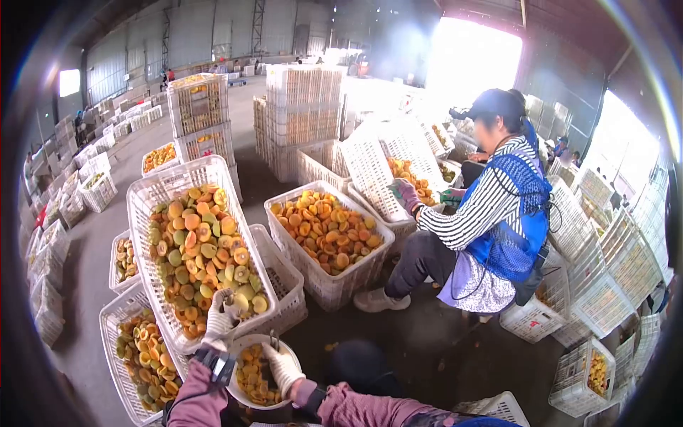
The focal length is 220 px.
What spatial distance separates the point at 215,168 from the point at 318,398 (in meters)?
0.718

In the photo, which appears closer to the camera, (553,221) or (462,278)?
(462,278)

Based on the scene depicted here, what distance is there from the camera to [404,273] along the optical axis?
2.140 feet

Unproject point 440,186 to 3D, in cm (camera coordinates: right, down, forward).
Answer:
(48.3, -17.4, 110.4)

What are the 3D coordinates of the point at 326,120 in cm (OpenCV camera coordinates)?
(-16.9, -69.0, 142.4)

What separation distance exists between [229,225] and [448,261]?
2.235 feet

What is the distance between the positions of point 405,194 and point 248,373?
83.6 centimetres

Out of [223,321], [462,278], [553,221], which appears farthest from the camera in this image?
[553,221]

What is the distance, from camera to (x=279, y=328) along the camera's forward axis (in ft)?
2.466

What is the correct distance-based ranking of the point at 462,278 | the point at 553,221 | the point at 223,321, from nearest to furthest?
1. the point at 223,321
2. the point at 462,278
3. the point at 553,221

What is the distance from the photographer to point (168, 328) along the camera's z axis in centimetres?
37.6

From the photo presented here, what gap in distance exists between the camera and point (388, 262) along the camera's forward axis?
1.092m

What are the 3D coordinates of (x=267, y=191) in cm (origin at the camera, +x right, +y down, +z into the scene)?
(-58.3, -18.8, 145.3)

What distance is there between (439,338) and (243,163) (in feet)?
7.474

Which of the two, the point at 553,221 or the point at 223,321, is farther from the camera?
the point at 553,221

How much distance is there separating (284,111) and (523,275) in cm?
148.8

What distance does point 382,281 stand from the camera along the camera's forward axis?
42.05 inches

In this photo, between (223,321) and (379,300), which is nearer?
(223,321)

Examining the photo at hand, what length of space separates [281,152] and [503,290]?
1.494 m

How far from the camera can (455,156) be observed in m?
2.073

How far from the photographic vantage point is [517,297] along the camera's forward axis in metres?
0.562

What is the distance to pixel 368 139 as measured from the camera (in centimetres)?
94.3

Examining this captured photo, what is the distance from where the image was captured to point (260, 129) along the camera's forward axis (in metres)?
1.637
